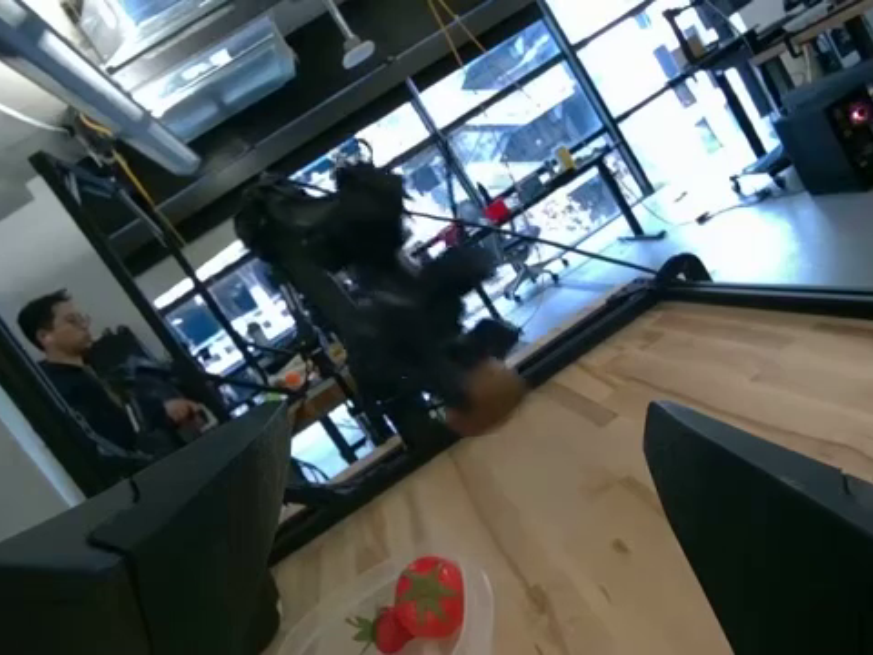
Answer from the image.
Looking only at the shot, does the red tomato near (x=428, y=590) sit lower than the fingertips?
yes
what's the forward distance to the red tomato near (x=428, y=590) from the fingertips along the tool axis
22.2 centimetres
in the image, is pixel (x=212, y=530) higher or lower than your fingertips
lower
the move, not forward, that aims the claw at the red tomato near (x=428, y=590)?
1.1 centimetres left and 26.0 centimetres down
